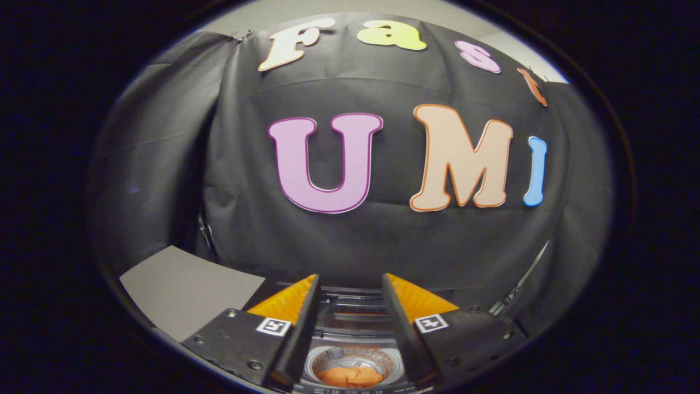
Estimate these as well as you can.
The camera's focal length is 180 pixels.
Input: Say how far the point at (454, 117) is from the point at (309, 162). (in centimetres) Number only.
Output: 39.3
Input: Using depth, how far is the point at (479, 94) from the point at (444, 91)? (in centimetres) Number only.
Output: 12.6
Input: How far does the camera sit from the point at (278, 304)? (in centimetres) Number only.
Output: 8.8
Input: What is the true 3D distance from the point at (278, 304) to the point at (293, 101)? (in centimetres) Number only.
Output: 50.9
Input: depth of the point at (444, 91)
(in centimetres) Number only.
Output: 32.9
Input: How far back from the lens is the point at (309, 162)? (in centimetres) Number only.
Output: 45.0
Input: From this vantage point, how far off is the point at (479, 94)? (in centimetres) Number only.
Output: 31.4
